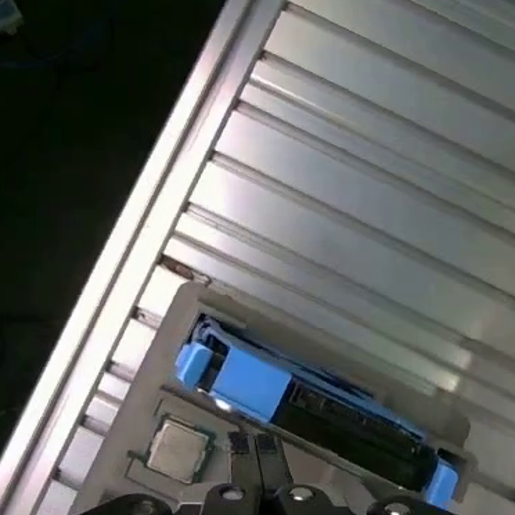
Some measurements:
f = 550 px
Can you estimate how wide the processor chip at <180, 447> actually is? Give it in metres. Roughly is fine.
~0.03 metres

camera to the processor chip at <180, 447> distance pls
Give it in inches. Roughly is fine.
~14 inches

